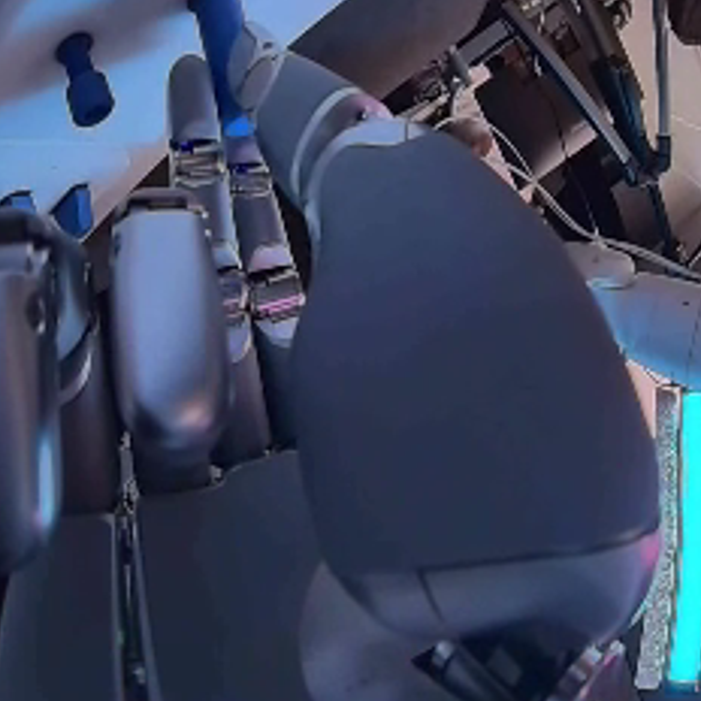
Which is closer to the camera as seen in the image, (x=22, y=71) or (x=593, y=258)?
(x=22, y=71)

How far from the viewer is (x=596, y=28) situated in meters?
0.490

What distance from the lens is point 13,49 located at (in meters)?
0.072

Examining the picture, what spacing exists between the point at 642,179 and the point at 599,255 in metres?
0.250

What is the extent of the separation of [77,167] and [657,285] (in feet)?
1.725

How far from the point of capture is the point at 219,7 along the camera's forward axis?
3.95 inches

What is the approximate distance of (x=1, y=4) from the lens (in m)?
0.059

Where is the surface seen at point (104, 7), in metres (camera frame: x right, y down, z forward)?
(-0.071, -0.073, 0.083)

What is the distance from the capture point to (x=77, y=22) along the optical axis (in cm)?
8.1

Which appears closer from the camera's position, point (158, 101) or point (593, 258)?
point (158, 101)

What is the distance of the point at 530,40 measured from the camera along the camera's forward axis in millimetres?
481

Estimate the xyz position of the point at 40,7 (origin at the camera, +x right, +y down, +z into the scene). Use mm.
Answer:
(-80, -63, 67)

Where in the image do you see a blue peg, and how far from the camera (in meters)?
(219, 31), 0.102 meters

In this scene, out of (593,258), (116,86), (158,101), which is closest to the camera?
(116,86)

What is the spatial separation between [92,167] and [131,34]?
3.28 inches

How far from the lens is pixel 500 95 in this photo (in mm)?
1287

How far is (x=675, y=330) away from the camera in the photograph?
0.362 metres

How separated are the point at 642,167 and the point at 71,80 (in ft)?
2.450
